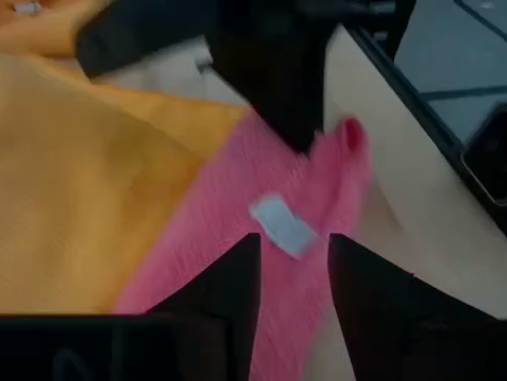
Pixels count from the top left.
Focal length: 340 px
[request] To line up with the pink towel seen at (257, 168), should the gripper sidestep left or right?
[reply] left
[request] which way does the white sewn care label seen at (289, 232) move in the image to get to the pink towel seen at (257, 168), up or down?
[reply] up
